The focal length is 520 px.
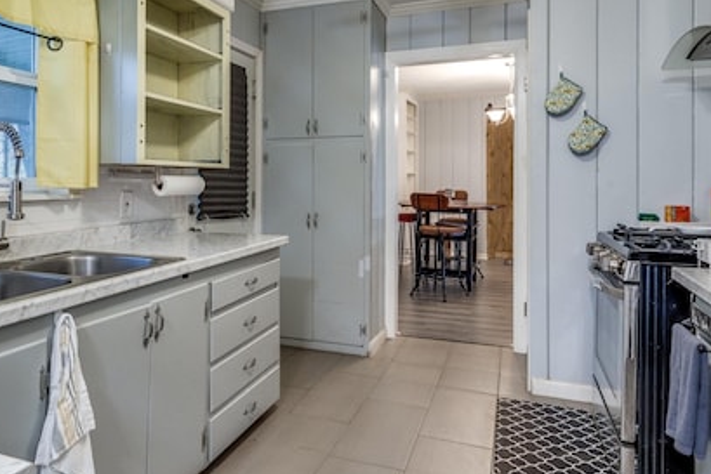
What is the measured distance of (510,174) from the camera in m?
8.08

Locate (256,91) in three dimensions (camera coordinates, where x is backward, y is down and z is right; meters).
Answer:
(-3.74, -1.09, -0.74)

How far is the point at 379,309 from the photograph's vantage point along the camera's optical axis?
13.4ft

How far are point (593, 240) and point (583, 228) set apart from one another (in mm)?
85

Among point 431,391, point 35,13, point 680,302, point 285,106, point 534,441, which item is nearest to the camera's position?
point 35,13

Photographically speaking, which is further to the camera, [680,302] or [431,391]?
[431,391]

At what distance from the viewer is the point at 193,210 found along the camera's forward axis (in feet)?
9.93

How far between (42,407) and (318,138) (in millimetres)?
2703

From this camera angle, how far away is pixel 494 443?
260 centimetres

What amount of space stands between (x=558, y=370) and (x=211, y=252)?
84.8 inches

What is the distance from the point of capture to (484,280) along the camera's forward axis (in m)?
6.56

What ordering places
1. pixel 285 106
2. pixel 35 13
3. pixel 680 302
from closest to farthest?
pixel 35 13, pixel 680 302, pixel 285 106

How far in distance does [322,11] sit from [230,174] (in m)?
1.35

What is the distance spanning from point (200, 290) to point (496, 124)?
22.3 ft

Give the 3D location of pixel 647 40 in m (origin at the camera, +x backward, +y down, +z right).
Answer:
(-2.89, -1.07, 1.56)

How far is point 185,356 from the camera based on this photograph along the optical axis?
1.92m

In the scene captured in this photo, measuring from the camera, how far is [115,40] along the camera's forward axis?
2.02m

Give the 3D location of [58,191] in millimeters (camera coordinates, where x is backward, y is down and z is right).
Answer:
(-2025, -185, -1215)

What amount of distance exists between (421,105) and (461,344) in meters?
5.23

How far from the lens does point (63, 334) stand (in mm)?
1329

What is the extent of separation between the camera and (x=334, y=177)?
371 cm

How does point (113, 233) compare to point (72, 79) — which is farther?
point (113, 233)

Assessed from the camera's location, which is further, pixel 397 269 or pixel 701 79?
pixel 397 269
